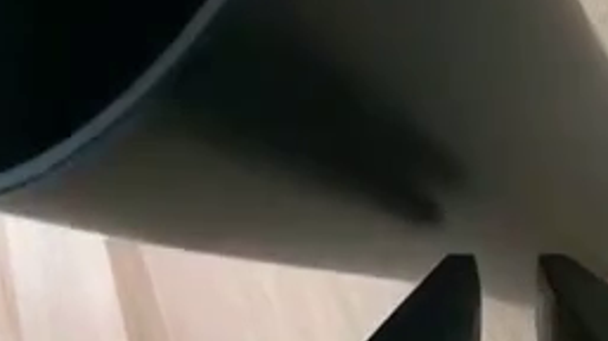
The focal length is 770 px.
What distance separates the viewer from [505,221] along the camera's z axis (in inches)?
4.53

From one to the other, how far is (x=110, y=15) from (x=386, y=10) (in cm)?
6.3

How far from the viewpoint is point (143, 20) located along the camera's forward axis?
127mm

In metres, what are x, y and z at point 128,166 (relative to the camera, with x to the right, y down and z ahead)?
(-0.015, 0.000, 0.072)

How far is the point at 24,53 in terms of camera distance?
117 mm

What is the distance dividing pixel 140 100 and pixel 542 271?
58 millimetres

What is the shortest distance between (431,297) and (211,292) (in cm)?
15.8

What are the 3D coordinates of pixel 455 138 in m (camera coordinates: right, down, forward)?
(0.019, -0.004, 0.092)

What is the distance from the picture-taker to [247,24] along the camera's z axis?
0.065 m

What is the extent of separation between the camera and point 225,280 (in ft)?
0.776

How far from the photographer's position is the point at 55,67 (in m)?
0.120

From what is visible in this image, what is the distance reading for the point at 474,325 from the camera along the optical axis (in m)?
0.086

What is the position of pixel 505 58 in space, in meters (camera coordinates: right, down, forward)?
(0.025, -0.014, 0.093)

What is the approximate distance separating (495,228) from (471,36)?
3.9cm

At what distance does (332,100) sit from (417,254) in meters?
0.043

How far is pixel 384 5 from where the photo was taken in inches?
2.91

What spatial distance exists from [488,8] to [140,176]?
4.3 cm

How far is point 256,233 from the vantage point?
0.092 m
